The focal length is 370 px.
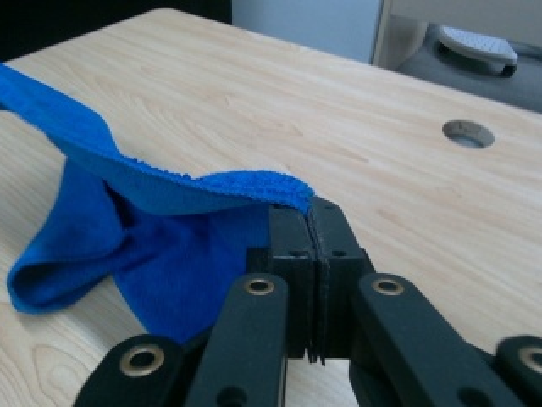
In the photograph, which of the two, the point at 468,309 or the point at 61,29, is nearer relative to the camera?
the point at 468,309

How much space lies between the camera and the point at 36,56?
1.664 ft

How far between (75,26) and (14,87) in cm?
112.5

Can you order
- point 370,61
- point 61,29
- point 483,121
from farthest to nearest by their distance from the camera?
point 370,61
point 61,29
point 483,121

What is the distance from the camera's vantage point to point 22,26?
99.1cm

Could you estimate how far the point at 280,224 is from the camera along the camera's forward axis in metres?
0.09

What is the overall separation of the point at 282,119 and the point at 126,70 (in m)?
0.23

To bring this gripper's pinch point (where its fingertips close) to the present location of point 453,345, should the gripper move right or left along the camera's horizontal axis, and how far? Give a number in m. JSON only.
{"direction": "right", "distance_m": 0.019}

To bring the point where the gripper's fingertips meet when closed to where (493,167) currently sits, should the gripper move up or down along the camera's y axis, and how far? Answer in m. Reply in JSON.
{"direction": "up", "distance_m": 0.040}

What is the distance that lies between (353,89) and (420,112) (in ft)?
0.28

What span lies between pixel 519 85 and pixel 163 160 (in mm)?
1809

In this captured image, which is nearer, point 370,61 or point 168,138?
point 168,138

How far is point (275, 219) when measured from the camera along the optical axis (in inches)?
3.80

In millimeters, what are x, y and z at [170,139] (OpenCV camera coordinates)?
(-101, -63, 366)

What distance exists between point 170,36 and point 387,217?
1.464 ft

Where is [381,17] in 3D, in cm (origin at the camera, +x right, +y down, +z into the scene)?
(42.8, -71.6, 141.5)

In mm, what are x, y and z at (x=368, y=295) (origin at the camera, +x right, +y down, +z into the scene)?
(18, 17, 67)

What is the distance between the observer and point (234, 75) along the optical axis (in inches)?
18.35

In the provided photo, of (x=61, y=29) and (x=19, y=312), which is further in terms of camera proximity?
(x=61, y=29)

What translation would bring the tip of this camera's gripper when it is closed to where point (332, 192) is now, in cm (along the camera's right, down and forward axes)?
(4.4, -1.6, 20.1)

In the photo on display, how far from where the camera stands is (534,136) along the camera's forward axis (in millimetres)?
372

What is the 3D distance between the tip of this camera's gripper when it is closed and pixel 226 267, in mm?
137

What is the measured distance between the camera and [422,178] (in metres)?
0.33

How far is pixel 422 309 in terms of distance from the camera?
0.207ft

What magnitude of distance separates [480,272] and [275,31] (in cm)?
174.2

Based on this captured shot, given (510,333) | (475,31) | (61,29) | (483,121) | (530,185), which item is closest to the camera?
(510,333)

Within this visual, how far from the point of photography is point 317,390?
201 mm
